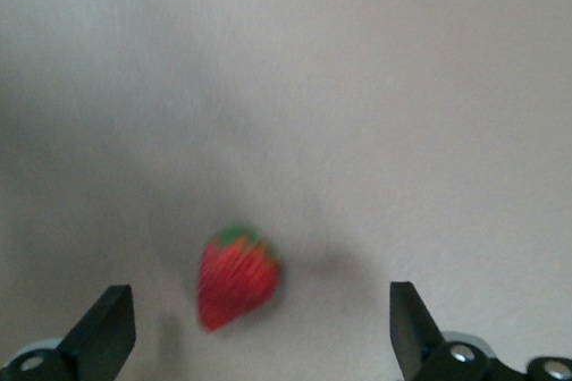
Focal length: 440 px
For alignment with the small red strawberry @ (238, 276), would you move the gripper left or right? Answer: left
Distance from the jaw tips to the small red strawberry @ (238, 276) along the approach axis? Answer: 0.011m
